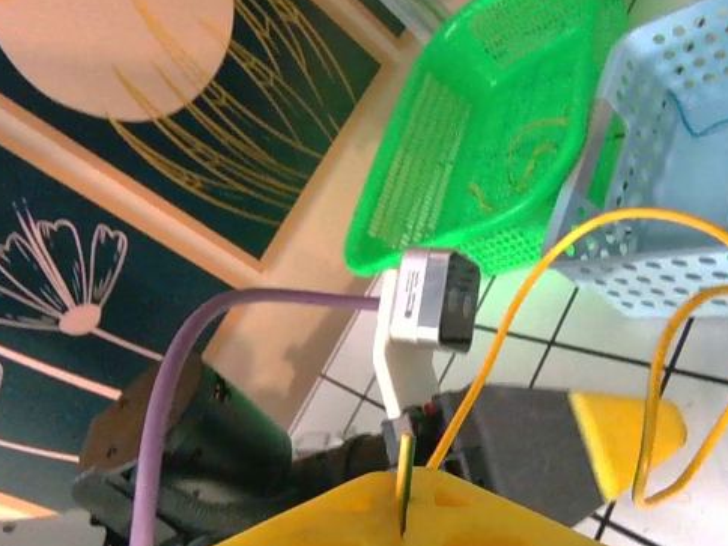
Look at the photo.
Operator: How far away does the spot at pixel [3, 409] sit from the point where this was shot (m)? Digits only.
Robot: 0.619
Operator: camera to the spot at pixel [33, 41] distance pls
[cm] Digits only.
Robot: 61.3
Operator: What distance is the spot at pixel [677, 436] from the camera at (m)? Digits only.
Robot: 0.189
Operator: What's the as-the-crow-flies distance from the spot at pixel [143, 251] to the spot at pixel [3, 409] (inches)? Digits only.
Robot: 8.4
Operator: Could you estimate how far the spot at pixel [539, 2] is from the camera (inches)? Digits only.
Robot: 25.4
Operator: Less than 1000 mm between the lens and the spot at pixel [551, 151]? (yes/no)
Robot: Yes.
